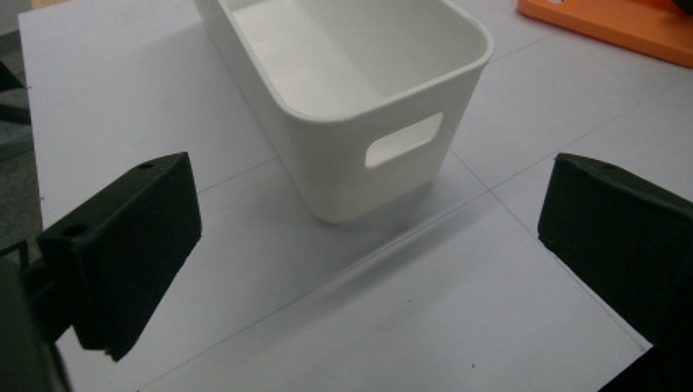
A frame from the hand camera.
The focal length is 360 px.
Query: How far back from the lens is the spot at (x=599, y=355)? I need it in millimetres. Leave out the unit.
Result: 168
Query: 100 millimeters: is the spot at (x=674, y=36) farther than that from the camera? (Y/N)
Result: Y
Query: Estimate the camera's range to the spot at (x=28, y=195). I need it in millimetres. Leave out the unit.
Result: 1097
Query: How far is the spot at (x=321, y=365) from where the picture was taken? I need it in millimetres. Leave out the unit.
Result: 170
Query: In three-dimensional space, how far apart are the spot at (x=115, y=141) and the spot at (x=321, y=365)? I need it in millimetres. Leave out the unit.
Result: 211
